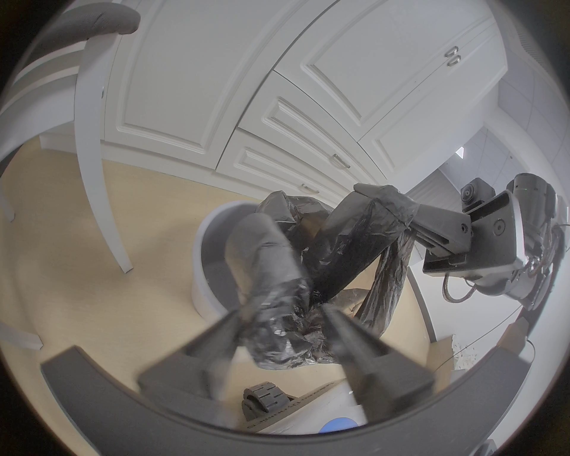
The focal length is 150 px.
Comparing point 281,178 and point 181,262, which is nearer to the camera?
point 181,262

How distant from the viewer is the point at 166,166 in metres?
0.427

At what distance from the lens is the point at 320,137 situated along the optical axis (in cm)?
46.6

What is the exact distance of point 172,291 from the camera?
0.300 meters

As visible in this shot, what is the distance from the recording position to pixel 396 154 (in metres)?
0.597

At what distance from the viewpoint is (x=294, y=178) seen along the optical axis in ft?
2.019

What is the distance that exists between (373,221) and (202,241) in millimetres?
197

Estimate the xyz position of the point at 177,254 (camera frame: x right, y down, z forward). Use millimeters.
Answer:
(-286, 70, 358)

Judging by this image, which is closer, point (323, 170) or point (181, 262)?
point (181, 262)

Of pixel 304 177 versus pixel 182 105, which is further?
pixel 304 177

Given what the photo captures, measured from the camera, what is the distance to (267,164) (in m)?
0.530

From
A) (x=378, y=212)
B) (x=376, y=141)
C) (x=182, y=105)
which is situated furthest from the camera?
(x=376, y=141)

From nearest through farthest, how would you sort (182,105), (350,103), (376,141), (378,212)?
(378,212) → (182,105) → (350,103) → (376,141)

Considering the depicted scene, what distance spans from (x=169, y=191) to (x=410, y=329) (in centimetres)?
192.1

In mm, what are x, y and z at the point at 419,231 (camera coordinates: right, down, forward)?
(95, 2, 87)

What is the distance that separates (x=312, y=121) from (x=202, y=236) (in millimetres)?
455

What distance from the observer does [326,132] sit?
45.4 centimetres

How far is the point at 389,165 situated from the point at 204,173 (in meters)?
0.848

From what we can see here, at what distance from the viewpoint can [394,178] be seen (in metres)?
0.747

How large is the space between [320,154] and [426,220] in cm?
52.2

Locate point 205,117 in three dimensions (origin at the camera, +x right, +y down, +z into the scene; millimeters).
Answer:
(-219, -306, 340)

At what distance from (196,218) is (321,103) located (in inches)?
20.66

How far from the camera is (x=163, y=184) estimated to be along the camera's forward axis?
0.430 metres
